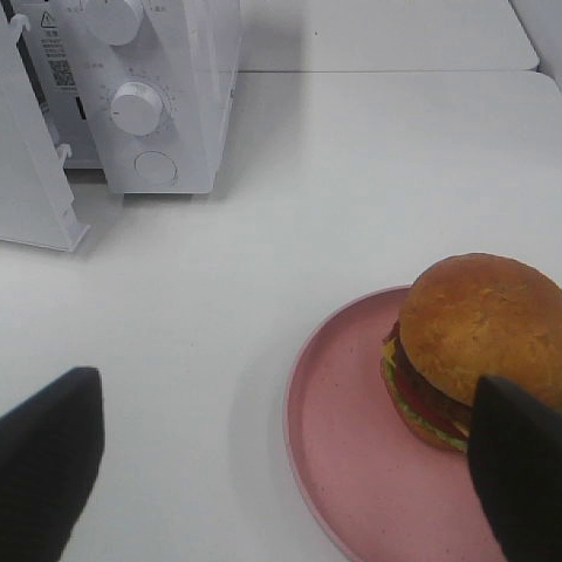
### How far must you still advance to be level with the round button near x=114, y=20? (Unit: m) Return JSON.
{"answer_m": 0.332}

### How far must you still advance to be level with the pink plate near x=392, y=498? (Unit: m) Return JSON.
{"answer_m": 0.162}

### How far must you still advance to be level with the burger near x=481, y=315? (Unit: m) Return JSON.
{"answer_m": 0.173}

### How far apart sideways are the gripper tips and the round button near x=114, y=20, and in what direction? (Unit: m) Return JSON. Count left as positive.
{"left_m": 0.117}

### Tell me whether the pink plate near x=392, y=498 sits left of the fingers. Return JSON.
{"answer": false}

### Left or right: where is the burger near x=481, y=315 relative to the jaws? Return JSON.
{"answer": "right"}

